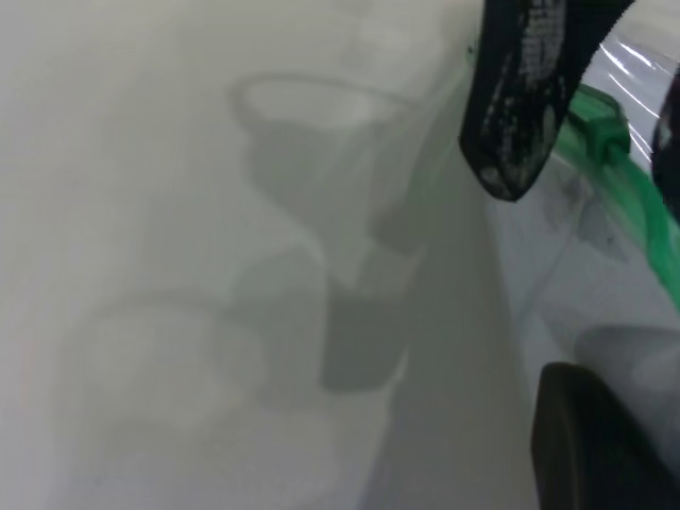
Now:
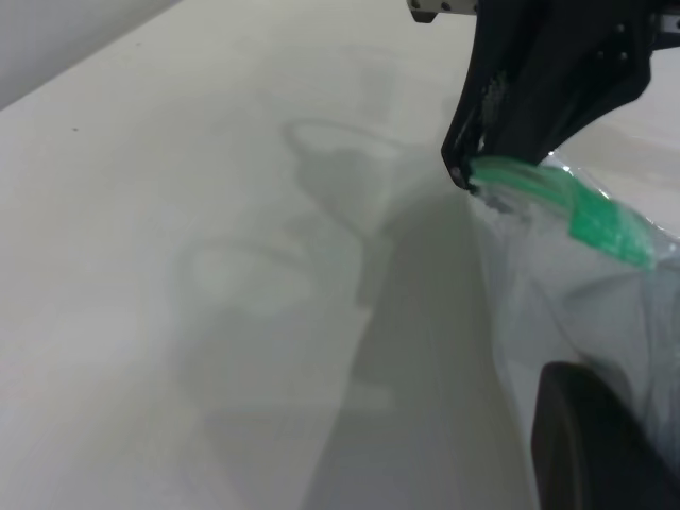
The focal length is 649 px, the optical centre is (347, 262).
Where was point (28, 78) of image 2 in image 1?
out of view
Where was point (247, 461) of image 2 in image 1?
[199, 436]
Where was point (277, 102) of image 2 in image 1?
out of view
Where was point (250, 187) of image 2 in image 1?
[194, 99]
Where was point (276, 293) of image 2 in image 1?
[230, 228]
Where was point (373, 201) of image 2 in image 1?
[341, 104]
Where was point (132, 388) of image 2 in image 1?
[58, 360]
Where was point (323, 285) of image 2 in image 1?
[285, 213]
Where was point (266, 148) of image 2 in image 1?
[211, 48]
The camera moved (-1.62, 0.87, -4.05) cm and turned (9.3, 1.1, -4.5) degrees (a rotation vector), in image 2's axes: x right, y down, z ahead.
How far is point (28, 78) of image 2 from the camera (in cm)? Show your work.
Same point in image 1: out of view, so can't triangulate
Estimated depth ~ 32.9 cm
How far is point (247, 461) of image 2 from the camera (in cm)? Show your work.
Same point in image 1: (199, 436)
Lens distortion: small
Without the rotation = (199, 436) rotated by (-9.3, -1.1, 4.5) degrees = (158, 542)
Shift in x = 158 - 247 = -89 px
Pixels from centre = 158 - 347 = -189 px
Depth = (focal length * move right - pixels from centre * move ahead) / shift = (649 * (-1.62) - (-189) * (-4.05)) / (-89) = (-1051.38 - 765.45) / (-89) = -1816.83 / (-89) = 20.4 cm
